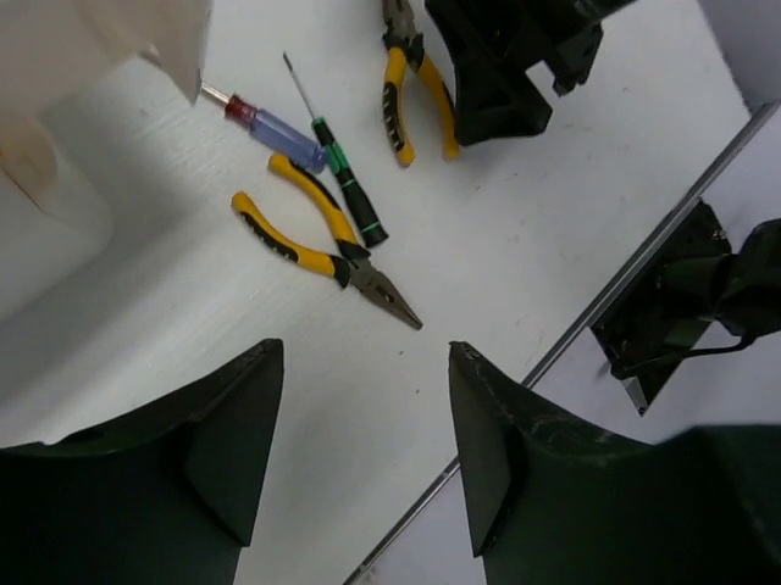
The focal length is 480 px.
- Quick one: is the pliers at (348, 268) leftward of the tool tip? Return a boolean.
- True
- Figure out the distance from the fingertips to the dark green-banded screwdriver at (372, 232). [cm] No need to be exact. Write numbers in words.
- Twenty-one centimetres
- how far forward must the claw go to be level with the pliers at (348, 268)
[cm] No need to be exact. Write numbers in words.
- Fifteen centimetres
